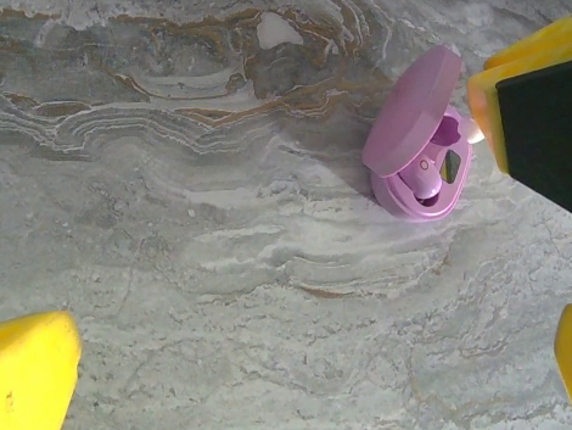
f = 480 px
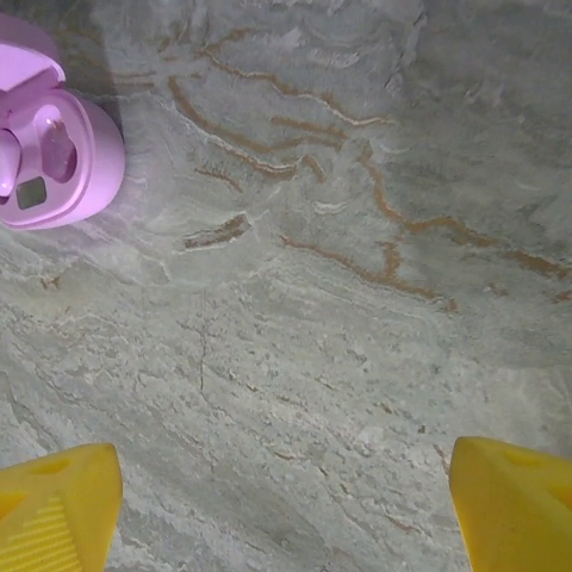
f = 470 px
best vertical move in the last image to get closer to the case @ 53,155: up
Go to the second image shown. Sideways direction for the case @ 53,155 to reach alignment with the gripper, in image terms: right.
